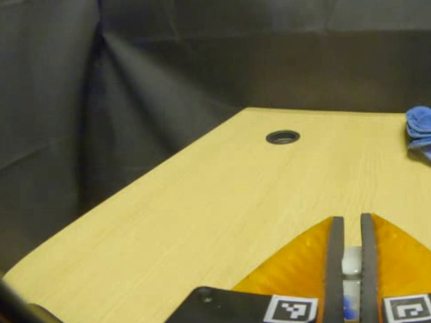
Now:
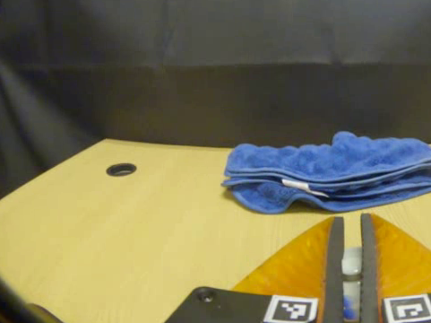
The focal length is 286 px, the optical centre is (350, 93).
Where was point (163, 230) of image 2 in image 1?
[364, 192]
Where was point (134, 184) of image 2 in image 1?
[305, 151]
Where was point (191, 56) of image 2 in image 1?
[358, 22]
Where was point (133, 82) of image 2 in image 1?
[290, 48]
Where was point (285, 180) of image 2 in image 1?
out of view
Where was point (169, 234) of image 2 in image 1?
[373, 196]
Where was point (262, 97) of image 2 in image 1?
[430, 63]
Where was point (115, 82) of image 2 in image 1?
[267, 49]
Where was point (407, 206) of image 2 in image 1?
out of view
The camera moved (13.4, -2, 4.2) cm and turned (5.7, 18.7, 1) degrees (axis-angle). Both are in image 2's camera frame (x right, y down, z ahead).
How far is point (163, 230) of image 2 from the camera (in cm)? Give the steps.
Same point in image 1: (364, 192)
Lens distortion: too large to triangulate
Depth ≈ 23.8 cm
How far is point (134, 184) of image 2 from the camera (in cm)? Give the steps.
Same point in image 1: (305, 151)
Lens distortion: too large to triangulate
Depth ≈ 32.1 cm
